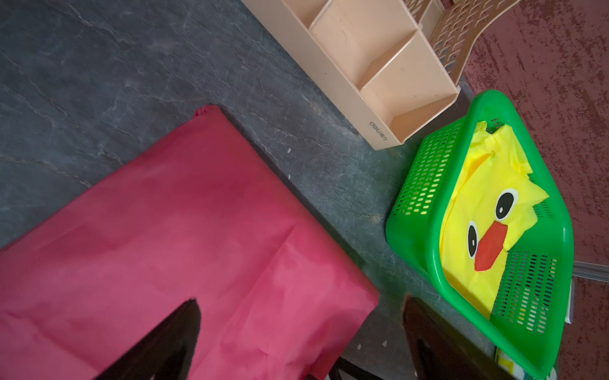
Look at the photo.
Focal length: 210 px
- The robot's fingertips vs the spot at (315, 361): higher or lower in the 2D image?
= higher
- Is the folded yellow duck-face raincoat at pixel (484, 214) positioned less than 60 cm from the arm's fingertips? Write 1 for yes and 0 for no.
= 1
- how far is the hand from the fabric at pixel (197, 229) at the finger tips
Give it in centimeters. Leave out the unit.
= 11.0
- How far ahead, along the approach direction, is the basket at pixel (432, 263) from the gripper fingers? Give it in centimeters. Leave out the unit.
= 9.4
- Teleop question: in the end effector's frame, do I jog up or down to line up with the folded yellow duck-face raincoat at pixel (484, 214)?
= down
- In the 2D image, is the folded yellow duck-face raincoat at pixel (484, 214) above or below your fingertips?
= above
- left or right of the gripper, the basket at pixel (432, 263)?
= right
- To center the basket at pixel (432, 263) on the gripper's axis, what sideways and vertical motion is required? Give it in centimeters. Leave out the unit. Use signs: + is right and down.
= (12.8, 6.8)
